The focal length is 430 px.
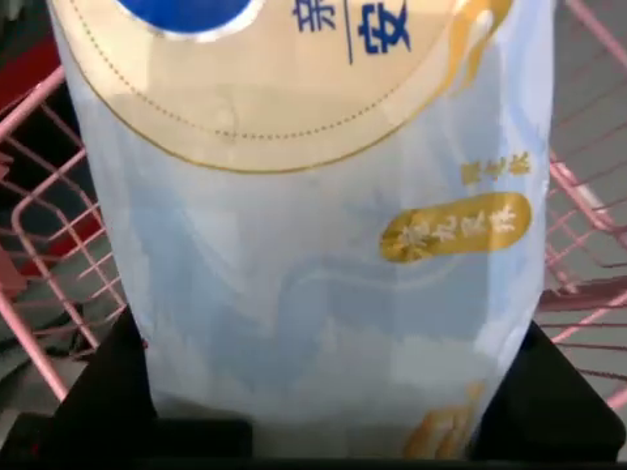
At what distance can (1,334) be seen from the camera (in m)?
0.922

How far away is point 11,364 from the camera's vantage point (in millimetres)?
925

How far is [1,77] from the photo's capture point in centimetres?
47.3

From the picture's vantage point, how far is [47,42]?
0.471 meters

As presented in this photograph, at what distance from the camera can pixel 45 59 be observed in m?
0.481

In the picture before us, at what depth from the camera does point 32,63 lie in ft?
1.564

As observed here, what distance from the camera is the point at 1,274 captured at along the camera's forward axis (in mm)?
244
